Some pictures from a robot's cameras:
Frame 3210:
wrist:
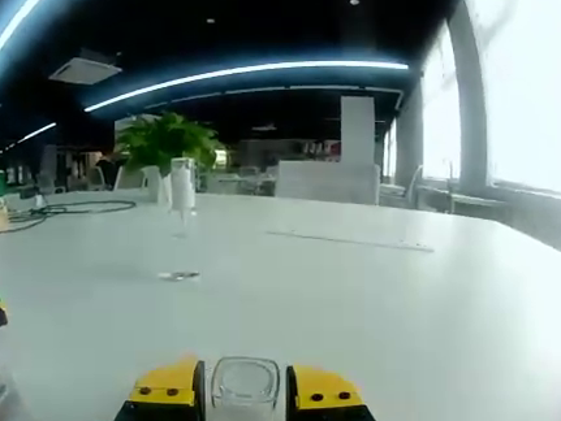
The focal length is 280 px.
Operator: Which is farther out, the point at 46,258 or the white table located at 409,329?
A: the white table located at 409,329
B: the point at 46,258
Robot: B
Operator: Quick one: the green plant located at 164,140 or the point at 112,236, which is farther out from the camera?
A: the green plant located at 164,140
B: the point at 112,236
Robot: A
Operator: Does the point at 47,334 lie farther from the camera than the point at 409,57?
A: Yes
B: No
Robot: B
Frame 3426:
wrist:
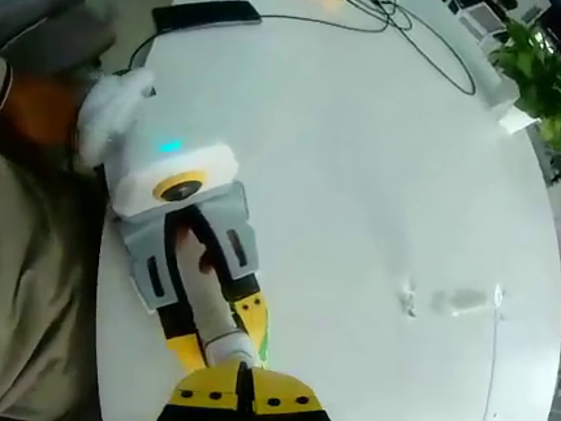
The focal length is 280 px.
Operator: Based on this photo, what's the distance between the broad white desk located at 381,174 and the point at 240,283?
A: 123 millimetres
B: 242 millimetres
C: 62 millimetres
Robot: B
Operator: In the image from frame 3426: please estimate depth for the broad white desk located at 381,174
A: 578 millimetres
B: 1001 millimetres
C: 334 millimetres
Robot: C
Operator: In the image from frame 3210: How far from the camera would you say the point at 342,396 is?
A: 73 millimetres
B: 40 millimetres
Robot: A
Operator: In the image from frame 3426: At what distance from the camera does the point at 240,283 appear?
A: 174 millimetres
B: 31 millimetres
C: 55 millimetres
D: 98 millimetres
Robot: A
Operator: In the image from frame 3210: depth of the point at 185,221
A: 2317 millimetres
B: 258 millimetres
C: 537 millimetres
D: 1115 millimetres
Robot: B
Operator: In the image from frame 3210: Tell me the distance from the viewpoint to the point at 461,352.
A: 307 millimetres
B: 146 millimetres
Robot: B
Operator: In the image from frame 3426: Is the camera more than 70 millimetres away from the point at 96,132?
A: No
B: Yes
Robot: B
